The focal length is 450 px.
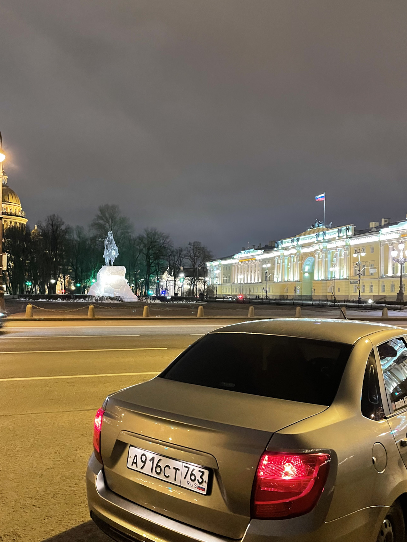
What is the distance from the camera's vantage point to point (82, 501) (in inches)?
150

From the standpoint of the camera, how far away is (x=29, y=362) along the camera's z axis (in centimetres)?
1036

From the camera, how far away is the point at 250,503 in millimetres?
2186

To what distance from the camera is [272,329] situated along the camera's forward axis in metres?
3.69

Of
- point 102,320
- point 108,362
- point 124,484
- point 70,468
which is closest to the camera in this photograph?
point 124,484

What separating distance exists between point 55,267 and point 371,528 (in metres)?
68.1

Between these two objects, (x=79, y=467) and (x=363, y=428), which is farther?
(x=79, y=467)

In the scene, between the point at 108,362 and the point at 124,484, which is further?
the point at 108,362

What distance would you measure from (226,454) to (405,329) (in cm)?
216

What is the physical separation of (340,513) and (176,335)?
15.5 m

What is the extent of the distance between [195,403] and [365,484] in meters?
1.03

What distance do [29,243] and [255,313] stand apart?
4255 centimetres

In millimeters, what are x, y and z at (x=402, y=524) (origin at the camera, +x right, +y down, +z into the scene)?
(1209, 1546, 2713)

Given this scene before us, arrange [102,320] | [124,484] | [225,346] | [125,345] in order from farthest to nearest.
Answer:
[102,320], [125,345], [225,346], [124,484]

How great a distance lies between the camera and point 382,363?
3129 mm

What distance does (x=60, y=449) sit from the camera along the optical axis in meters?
4.95

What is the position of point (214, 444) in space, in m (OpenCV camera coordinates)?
(0.06, 0.92, 2.34)

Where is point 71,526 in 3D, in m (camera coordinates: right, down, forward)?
(-1.03, 2.00, 3.40)

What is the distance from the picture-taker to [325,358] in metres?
3.29

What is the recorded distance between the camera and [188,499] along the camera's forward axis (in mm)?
2358

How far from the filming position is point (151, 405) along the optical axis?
9.06ft

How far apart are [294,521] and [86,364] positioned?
8.75m

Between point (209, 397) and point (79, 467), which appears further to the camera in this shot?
point (79, 467)
